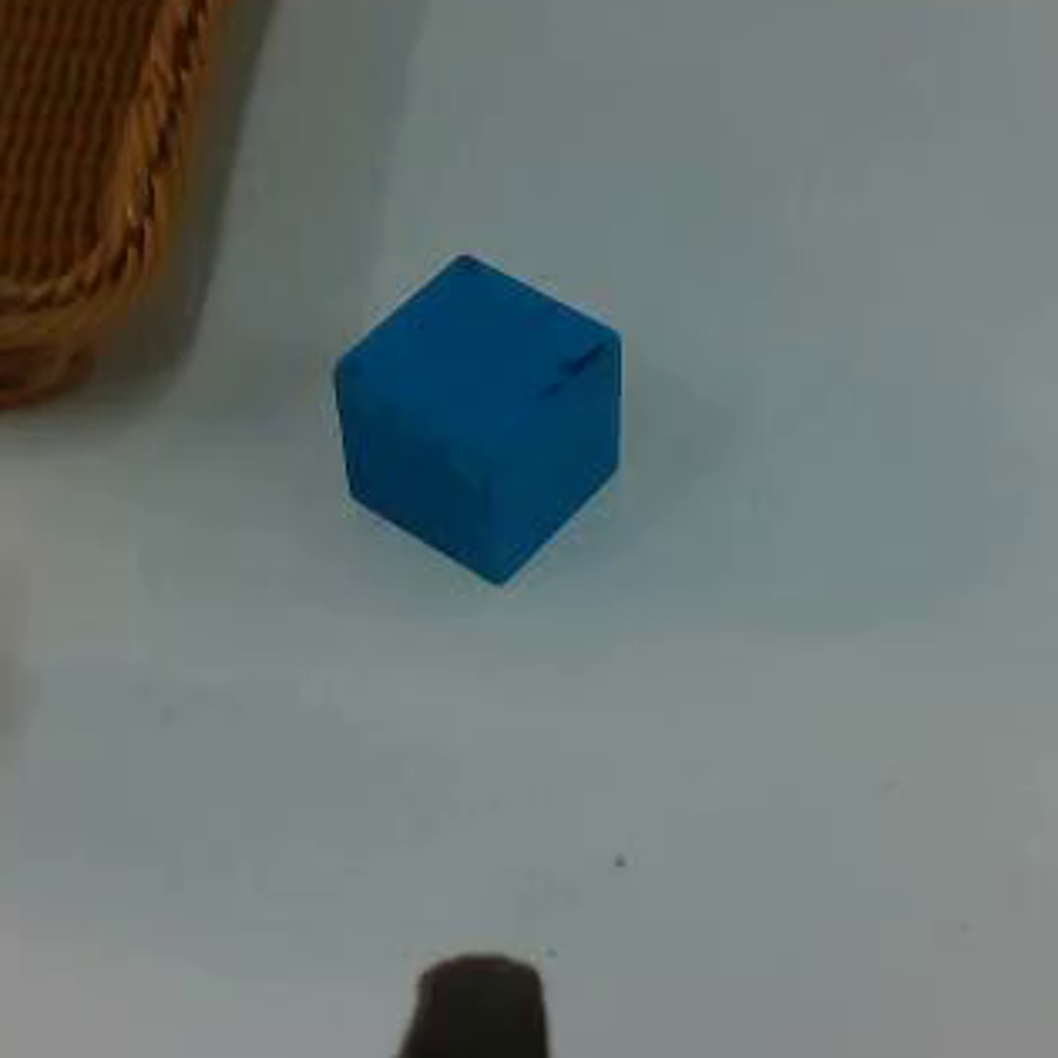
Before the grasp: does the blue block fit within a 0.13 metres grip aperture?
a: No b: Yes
b: Yes

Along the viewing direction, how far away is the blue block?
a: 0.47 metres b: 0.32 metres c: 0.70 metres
a: 0.47 metres

